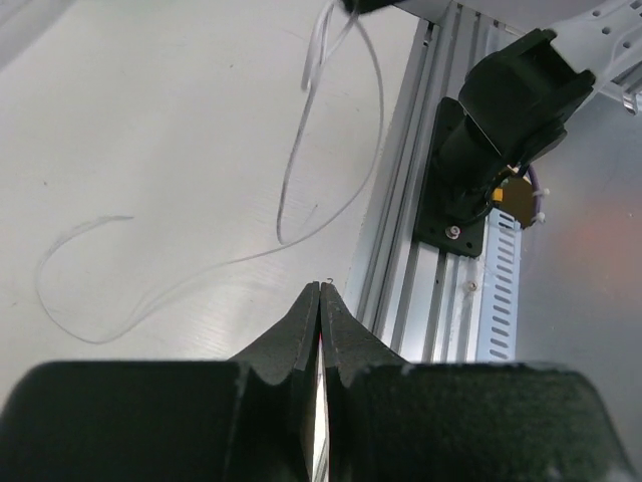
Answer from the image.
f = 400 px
1. Could you estimate how far the spot at pixel (164, 270) is from the camera, in centimetres?
roughly 30.6 centimeters
2. Kindly provide the distance between the spot at pixel (431, 340) and the spot at pixel (486, 150). I need it in centimetres.
roughly 17.6 centimeters
3. distance from camera to the spot at pixel (176, 279), in centimetres?
roughly 30.6 centimeters
